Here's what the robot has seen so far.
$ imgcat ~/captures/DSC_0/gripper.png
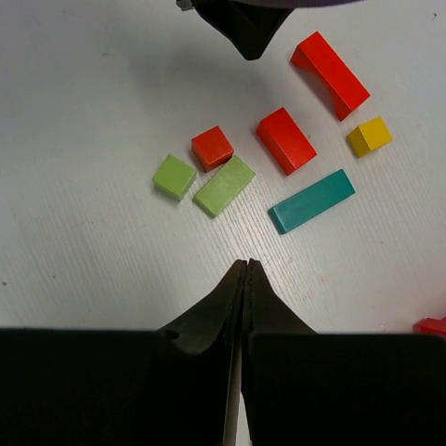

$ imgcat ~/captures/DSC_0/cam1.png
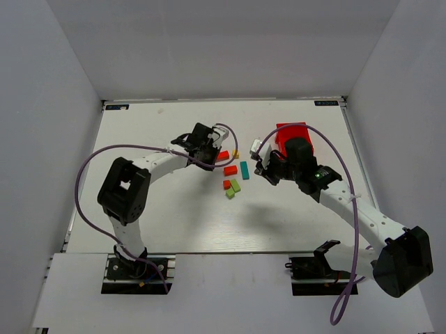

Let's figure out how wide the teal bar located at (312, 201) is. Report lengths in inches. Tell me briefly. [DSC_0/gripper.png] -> 1.0 in
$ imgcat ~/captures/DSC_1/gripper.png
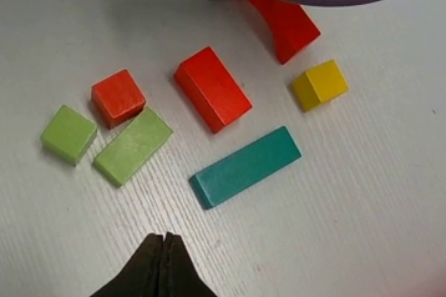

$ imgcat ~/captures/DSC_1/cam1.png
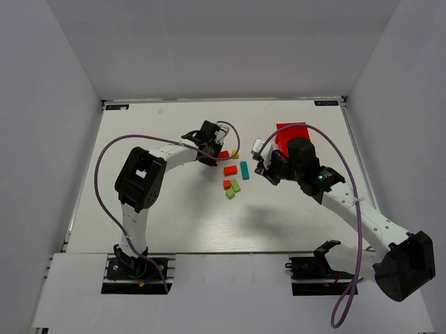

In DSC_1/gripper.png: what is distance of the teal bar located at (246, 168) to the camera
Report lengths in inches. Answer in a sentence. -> It's 12.9 in away.
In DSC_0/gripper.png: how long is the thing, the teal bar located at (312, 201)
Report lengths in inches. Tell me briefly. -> Best guess, 3.1 in.
